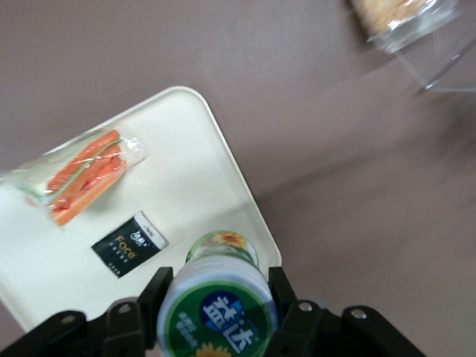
Looking at the tray and the sandwich, the camera sits closer to the sandwich.
The length of the black packet is about 74 mm.
Side to side, the width of the black packet is about 52 mm.
Between the green gum and the black packet, the greater distance from the camera belongs to the black packet.
